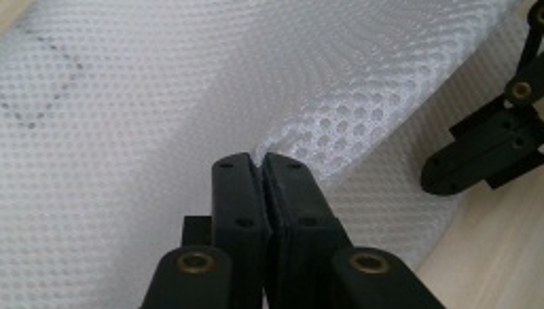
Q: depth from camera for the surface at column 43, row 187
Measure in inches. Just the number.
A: 6.6
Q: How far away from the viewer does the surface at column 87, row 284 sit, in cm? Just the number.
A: 15.7
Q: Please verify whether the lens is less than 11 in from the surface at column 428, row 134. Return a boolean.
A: true
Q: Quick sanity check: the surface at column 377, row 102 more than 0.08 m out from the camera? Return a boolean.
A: true
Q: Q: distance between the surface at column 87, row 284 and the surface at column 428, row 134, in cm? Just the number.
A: 14.7
